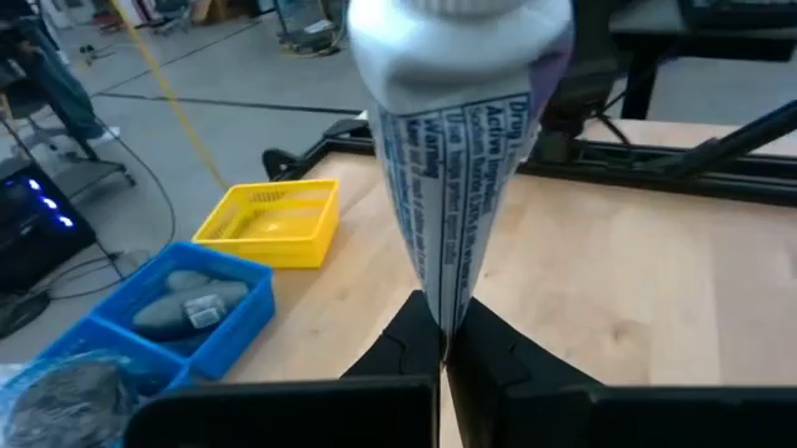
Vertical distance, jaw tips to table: 234 mm.
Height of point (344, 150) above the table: 0 mm.
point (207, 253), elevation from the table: 57 mm.
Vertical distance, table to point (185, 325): 47 mm.
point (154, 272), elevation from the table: 50 mm.
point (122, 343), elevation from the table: 54 mm.
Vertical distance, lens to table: 320 mm.
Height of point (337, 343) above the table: 0 mm.
